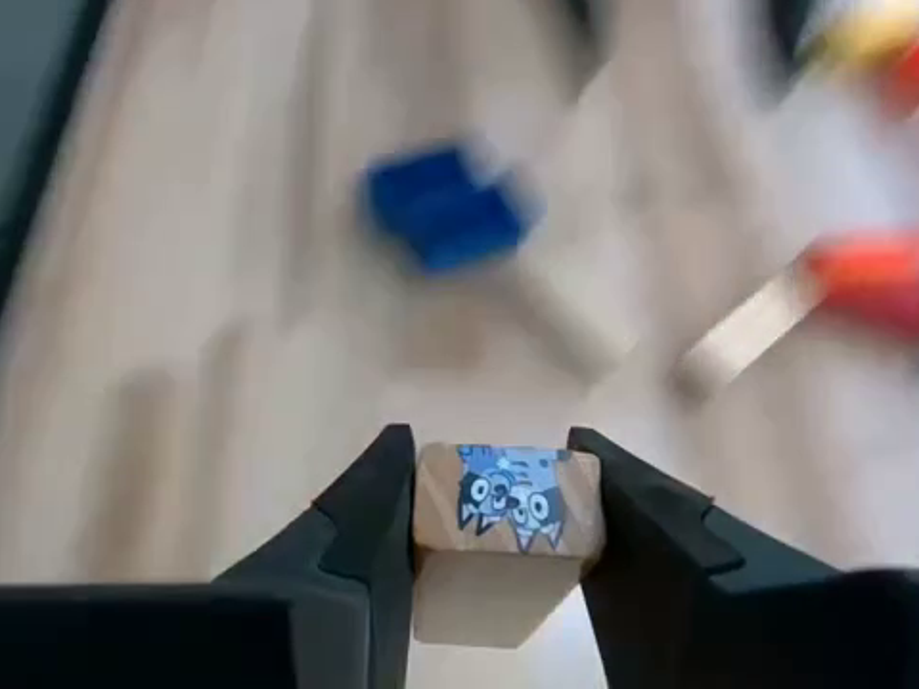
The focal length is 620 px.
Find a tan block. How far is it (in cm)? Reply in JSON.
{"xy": [508, 510], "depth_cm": 8.2}
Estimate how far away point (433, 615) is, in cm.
9.9
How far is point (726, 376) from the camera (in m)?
0.299
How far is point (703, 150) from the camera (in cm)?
38.5
